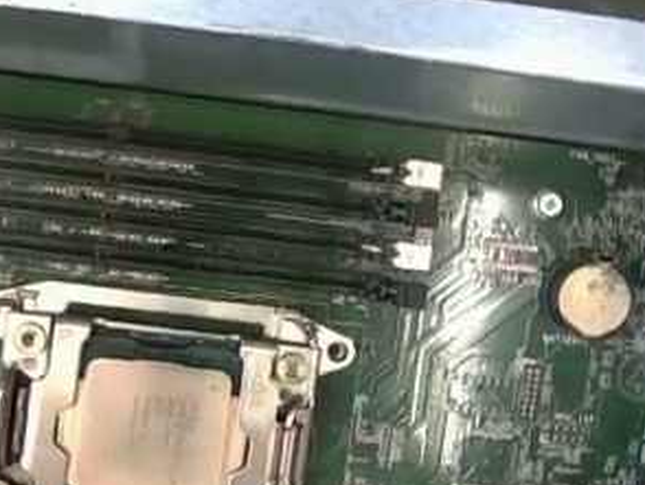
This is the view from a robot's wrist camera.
1. Give the depth of pixel (553, 277) relative to the camera.
Options: 7.5 cm | 45.1 cm | 24.8 cm | 13.6 cm
24.8 cm
2. Please give distance of pixel (238, 299) from pixel (16, 233).
Options: 6.1 cm | 3.1 cm | 1.6 cm | 0.8 cm
6.1 cm
3. Guess how far pixel (238, 299) is from the lens.
Options: 23.2 cm | 33.8 cm | 49.3 cm
23.2 cm
4. Estimate the camera's range to pixel (551, 317).
Options: 14.5 cm | 43.0 cm | 25.0 cm
25.0 cm
5. From where this photo was taken, how far away is pixel (12, 251)?
Options: 15.0 cm | 10.3 cm | 21.9 cm
21.9 cm
6. Give me the range from the camera to pixel (16, 233).
Options: 14.0 cm | 22.0 cm
22.0 cm
